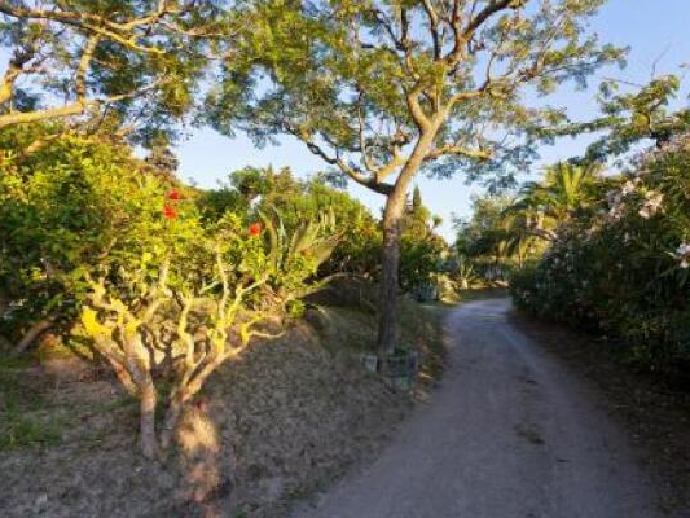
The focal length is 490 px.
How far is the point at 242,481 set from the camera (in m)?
5.02

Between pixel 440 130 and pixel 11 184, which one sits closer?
pixel 11 184

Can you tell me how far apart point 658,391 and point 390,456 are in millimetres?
5732

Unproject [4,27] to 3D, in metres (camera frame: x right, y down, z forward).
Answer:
(-6.26, -4.26, 9.26)

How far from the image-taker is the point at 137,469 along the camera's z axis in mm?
4529

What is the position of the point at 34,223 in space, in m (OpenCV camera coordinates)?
(-2.86, -0.33, 4.63)

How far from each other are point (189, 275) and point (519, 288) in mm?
16081

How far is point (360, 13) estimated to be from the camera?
9120mm

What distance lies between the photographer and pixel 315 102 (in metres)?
10.3

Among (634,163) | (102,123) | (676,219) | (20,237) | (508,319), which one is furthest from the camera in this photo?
(508,319)

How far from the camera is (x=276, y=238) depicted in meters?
8.69

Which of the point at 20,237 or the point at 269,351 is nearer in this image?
the point at 20,237

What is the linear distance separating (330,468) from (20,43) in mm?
9507

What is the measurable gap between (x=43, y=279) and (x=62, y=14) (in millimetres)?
4139

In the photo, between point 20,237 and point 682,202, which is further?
point 682,202

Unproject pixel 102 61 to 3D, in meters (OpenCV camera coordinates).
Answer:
(-4.72, -3.86, 9.76)

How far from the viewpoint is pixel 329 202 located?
15147 mm

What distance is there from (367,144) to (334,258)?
308cm

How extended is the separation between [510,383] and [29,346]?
26.6 feet

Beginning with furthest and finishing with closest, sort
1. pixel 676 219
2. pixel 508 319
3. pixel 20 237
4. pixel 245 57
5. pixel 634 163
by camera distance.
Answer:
pixel 508 319 > pixel 245 57 > pixel 634 163 > pixel 676 219 > pixel 20 237

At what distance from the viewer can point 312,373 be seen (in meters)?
7.62

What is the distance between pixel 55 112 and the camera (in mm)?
8778

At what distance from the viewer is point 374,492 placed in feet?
17.4
